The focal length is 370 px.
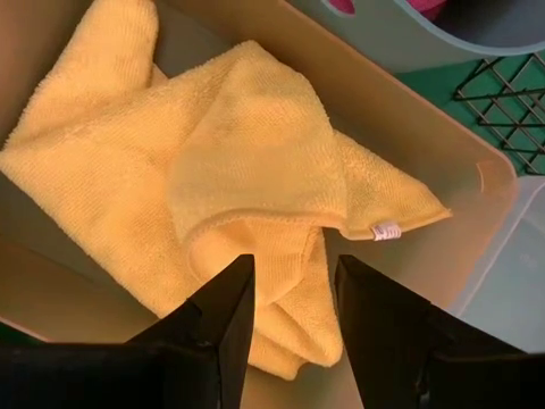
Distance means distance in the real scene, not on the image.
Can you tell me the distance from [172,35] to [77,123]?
0.08 m

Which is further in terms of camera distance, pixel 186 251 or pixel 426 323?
pixel 186 251

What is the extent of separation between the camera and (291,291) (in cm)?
20.9

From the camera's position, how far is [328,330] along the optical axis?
0.22 metres

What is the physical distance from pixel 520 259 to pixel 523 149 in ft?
0.26

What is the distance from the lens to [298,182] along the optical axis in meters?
0.17

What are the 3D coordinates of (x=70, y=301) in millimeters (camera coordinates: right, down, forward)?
(-110, 53, 192)

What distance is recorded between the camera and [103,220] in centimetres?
19.5

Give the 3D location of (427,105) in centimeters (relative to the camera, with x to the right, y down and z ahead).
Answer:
(7.3, -4.7, 17.9)

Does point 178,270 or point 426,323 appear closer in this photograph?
point 426,323

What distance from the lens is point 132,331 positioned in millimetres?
202

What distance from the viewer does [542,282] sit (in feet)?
0.93

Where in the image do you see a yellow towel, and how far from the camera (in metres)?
(215, 170), 0.173 metres

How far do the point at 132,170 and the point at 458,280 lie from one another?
0.623ft

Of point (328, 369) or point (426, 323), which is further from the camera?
point (328, 369)

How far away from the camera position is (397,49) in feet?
0.50

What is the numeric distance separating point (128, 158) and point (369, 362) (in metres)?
0.16

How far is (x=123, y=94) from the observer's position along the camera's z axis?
0.644ft
